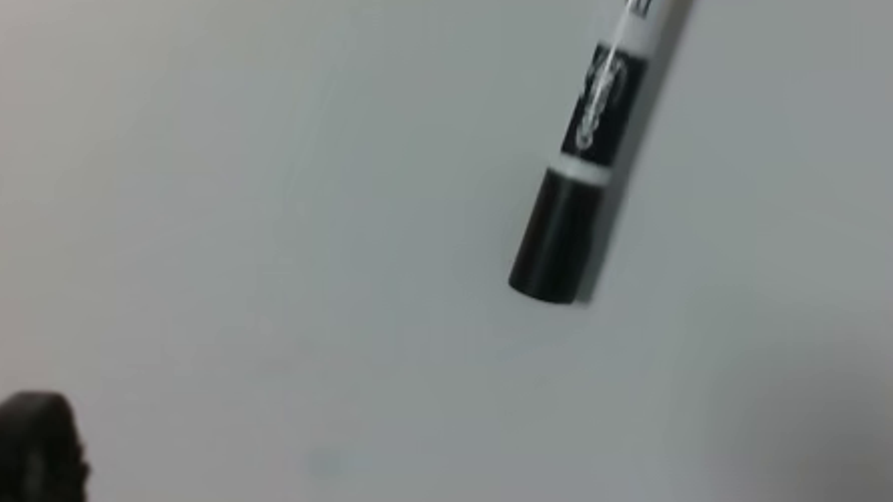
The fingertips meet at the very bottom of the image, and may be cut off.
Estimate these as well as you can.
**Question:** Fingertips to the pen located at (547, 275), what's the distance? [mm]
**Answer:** Measured from the fingertips, the pen located at (547, 275) is 167 mm away.

